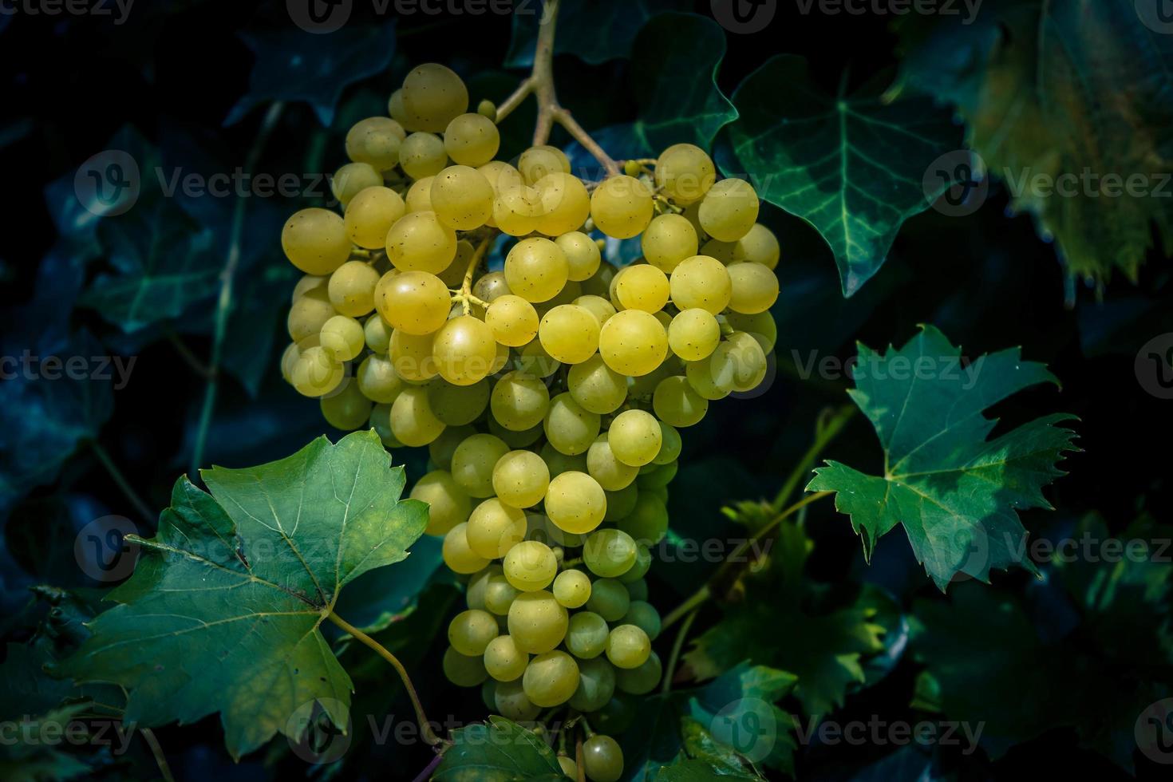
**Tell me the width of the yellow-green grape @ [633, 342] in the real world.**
1.6 cm

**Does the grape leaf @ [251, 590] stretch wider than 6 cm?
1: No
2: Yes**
2: Yes

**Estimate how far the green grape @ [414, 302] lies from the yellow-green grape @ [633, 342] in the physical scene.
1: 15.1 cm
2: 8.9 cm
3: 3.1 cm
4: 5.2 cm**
4: 5.2 cm

